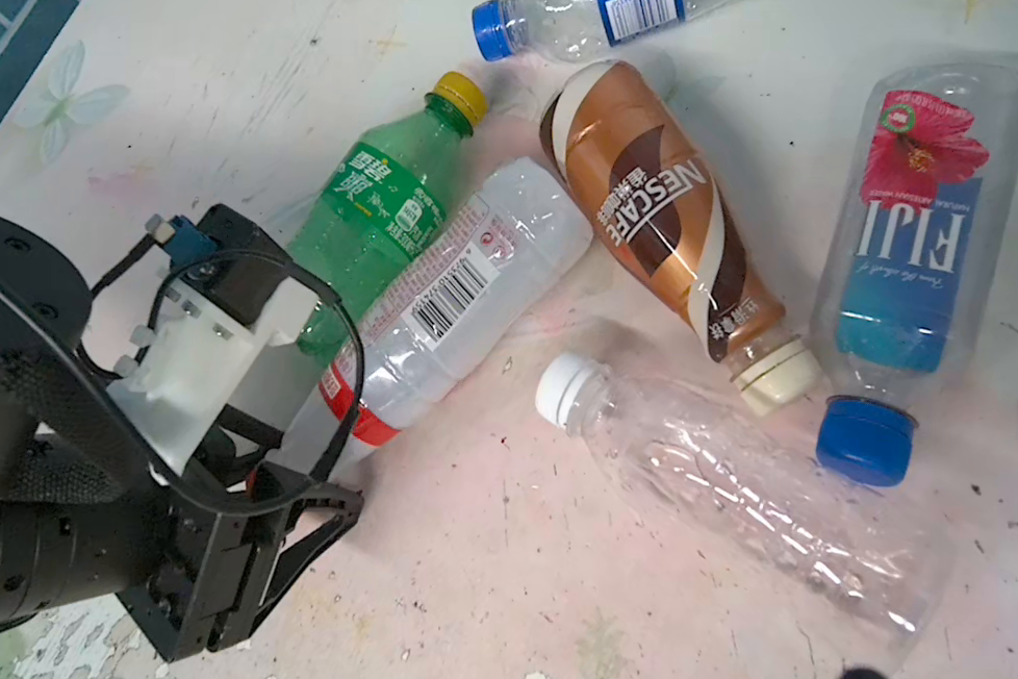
After a horizontal flip of the picture, would the blue-labelled bottle at x=906, y=278 sit further to the right or left than the yellow cap at x=454, y=87?
Answer:
left
If a pointer landed on the blue-labelled bottle at x=906, y=278 when it was meant for the brown bottle at x=635, y=170, which direction would correct it, right or left?
Answer:
left
If a pointer landed on the brown bottle at x=635, y=170 when it was meant for the yellow cap at x=454, y=87, which direction would correct it, left or right?
Answer:
left
If the photo were read like a map with north at the top, which of the blue-labelled bottle at x=906, y=278 or the brown bottle at x=635, y=170 would be further south?
Answer:
the blue-labelled bottle
